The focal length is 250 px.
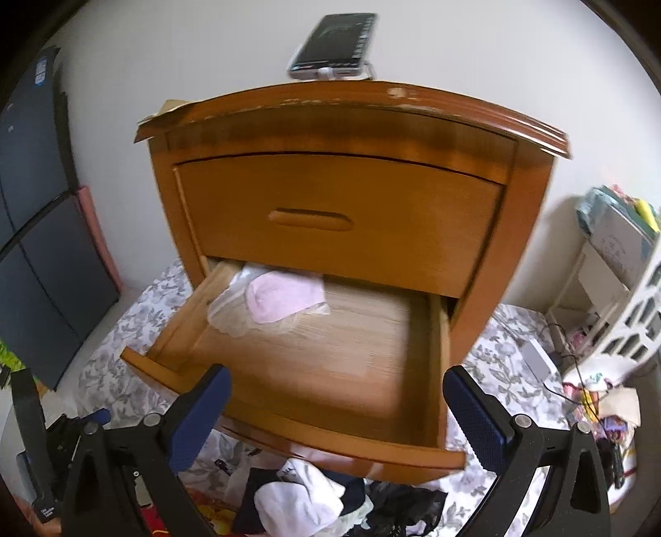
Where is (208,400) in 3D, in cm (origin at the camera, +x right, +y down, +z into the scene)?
(-5.2, 4.5, 8.7)

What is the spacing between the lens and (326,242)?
0.287 metres

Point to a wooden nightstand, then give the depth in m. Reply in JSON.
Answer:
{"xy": [342, 124], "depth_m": 0.191}

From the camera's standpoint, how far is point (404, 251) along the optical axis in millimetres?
268

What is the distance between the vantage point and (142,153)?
622 millimetres

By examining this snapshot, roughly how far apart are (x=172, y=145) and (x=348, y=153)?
8.79 inches

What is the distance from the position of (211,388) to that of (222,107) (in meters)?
0.232

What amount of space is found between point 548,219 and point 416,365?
0.556 meters

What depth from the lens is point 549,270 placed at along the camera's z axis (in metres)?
0.556

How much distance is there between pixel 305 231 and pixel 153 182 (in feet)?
2.747

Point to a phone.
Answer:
(335, 45)

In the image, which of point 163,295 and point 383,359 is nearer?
point 383,359

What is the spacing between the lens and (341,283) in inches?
17.78

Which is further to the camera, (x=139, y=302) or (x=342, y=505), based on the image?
(x=139, y=302)

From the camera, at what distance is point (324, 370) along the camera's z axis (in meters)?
0.329

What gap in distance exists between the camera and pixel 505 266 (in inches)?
9.07

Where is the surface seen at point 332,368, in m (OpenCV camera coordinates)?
(-0.004, 0.105, 0.333)

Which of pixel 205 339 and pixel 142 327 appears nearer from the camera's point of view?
pixel 205 339

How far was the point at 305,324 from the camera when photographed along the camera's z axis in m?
0.387
